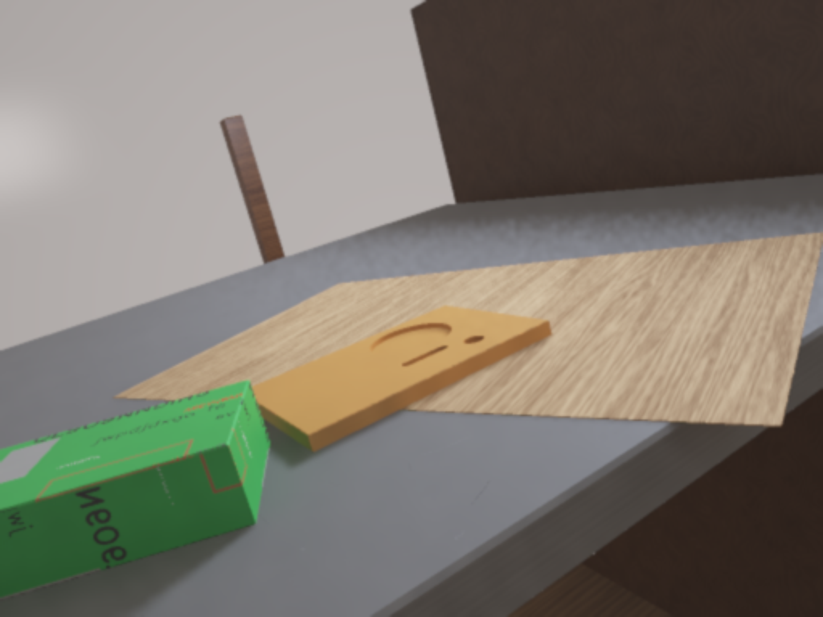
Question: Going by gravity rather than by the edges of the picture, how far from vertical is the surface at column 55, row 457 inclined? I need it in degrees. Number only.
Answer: 90

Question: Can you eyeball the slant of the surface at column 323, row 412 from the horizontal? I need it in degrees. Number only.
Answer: 0

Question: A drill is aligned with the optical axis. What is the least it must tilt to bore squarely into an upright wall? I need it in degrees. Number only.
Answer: 14

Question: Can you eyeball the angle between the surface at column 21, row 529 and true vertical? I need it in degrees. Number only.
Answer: 0

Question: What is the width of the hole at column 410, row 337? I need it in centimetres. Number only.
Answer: 5.2

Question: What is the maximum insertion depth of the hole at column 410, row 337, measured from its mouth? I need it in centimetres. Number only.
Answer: 0.4

